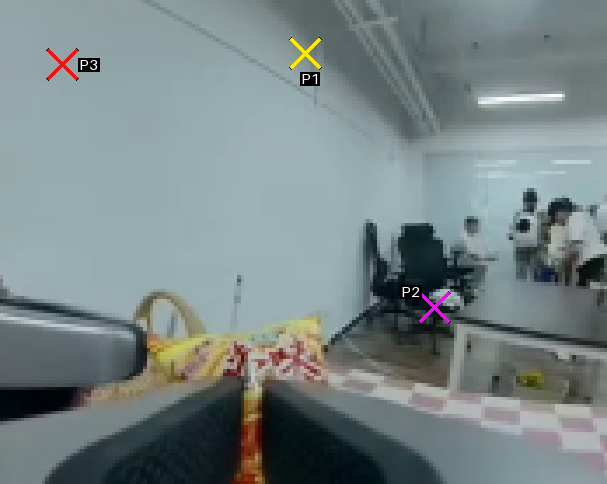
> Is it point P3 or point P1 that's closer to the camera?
Point P3.
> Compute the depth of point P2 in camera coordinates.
8.9 ft.
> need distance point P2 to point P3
9.8 ft.
